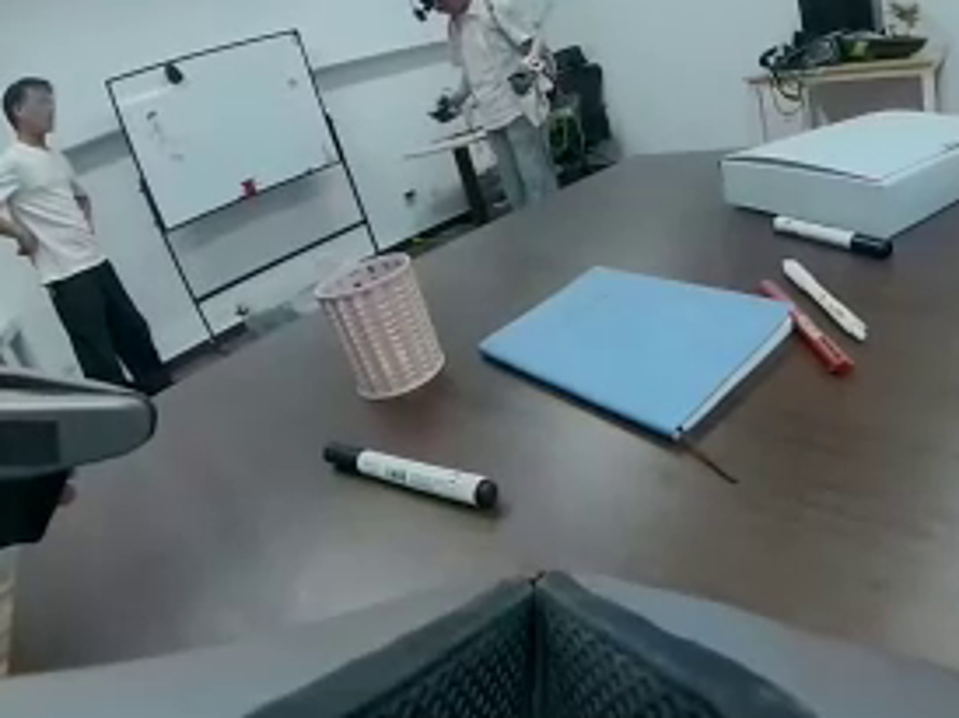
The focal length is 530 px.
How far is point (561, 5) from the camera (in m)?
4.26
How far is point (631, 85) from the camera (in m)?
4.16
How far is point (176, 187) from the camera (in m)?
2.65
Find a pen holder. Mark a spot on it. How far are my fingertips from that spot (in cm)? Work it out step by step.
Where the fingertips would meet: at (515, 560), depth ≈ 10.7 cm
Pen holder: at (376, 306), depth ≈ 40.7 cm
Forward = object depth − fingertip depth = 40.7 − 10.7 = 30.0 cm
Right of the fingertips ≈ -12.9 cm
Down from the fingertips ≈ -5.7 cm
Straight-line distance = √(forward² + right² + down²) = √(30.0² + (-12.9)² + (-5.7)²) = 33.1 cm
